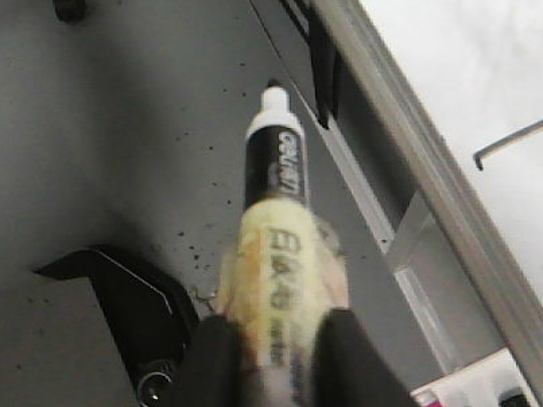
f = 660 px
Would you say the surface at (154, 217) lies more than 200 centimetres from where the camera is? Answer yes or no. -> No
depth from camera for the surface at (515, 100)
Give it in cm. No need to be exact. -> ~23 centimetres
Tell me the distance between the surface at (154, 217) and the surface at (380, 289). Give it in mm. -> ~407 millimetres
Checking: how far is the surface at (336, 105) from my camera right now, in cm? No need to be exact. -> ~62 centimetres
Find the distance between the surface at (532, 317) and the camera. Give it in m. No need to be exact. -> ~0.24 metres
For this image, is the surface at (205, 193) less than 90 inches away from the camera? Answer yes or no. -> Yes
